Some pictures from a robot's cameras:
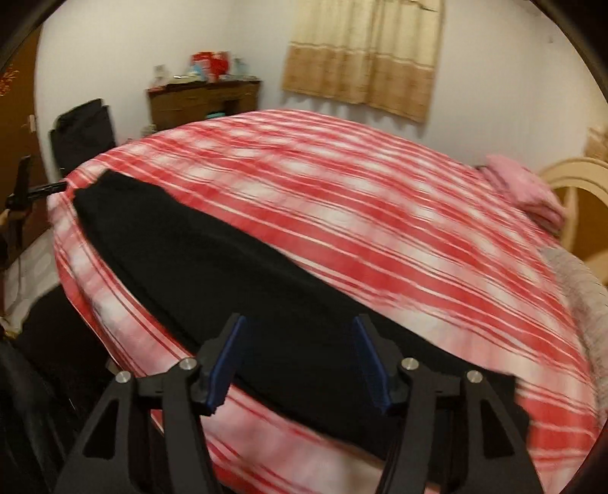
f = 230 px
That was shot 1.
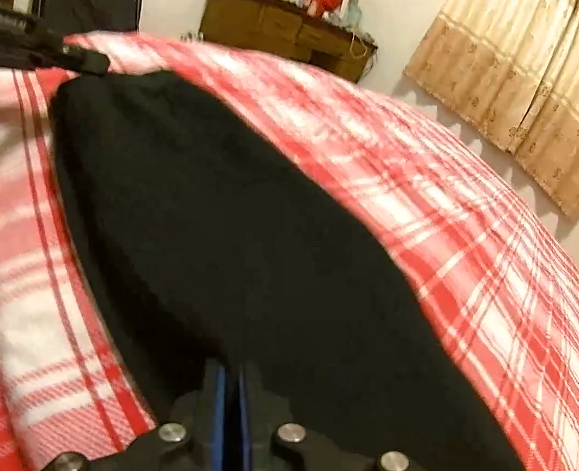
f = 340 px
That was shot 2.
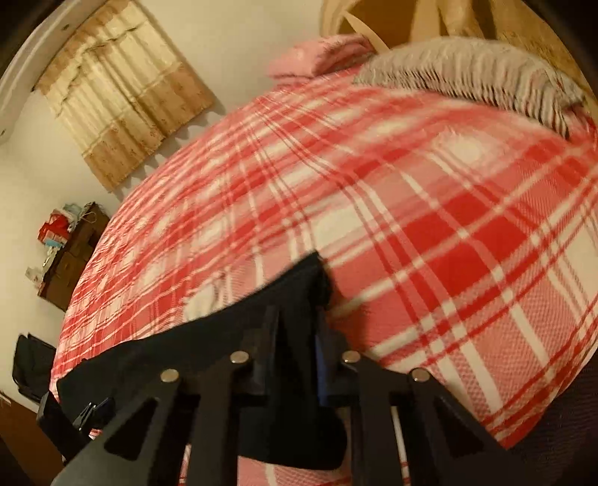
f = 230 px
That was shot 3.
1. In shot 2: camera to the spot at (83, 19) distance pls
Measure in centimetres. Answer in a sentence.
The spot at (83, 19) appears at a camera distance of 121 cm.
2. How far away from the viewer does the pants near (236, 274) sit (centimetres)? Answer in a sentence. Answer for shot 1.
The pants near (236, 274) are at a depth of 26 cm.
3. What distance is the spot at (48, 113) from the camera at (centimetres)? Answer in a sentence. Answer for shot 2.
The picture puts the spot at (48, 113) at a depth of 21 cm.
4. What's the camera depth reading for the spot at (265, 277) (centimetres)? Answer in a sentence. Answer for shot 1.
The estimated depth of the spot at (265, 277) from the camera is 26 cm.
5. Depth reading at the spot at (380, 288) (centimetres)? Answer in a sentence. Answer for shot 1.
The spot at (380, 288) is at a depth of 27 cm.
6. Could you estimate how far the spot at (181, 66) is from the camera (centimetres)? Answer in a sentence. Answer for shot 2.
The distance from the camera to the spot at (181, 66) is 37 cm.
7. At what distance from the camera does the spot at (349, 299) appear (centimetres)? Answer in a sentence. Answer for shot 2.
The spot at (349, 299) sits 16 cm from the camera.
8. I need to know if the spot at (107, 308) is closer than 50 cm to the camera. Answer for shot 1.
yep
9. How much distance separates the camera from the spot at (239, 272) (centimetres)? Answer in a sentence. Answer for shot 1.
The depth at the spot at (239, 272) is 26 cm.
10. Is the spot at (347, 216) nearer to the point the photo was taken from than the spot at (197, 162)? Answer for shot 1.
yep
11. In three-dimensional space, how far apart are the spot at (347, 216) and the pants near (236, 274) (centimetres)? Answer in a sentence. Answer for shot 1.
The distance separating the spot at (347, 216) and the pants near (236, 274) is roughly 22 cm.
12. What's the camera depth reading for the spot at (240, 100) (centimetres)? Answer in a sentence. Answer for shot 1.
By my estimate, the spot at (240, 100) is 201 cm from the camera.
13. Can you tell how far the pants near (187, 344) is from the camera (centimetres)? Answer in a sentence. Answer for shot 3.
In camera coordinates, the pants near (187, 344) have a depth of 21 cm.
